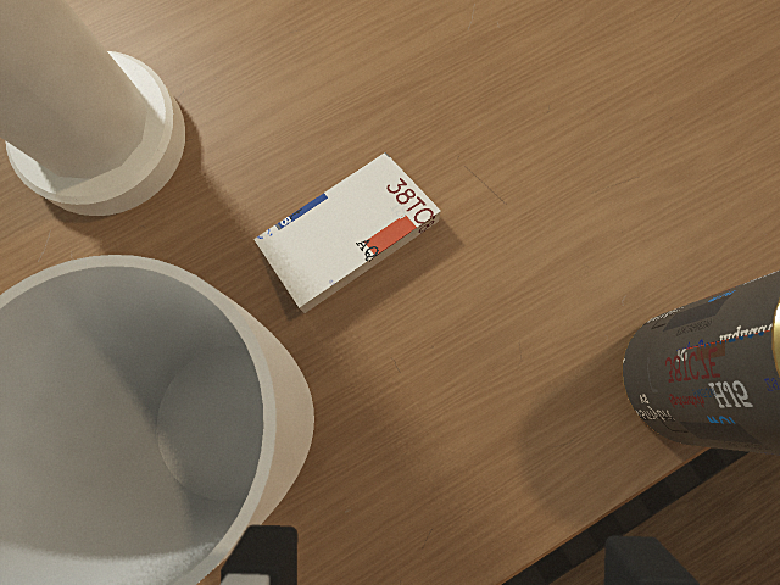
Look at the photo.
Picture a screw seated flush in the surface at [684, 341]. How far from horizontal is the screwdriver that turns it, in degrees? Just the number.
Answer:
0
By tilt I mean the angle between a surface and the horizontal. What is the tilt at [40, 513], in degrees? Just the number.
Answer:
88
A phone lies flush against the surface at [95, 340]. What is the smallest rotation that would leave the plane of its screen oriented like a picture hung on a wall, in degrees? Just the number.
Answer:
3
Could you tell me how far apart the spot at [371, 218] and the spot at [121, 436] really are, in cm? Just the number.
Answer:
16
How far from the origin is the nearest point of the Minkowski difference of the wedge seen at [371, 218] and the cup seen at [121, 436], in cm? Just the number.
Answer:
2
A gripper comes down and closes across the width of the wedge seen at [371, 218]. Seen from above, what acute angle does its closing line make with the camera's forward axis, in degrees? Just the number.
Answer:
35
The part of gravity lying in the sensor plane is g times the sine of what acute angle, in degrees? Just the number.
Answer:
12
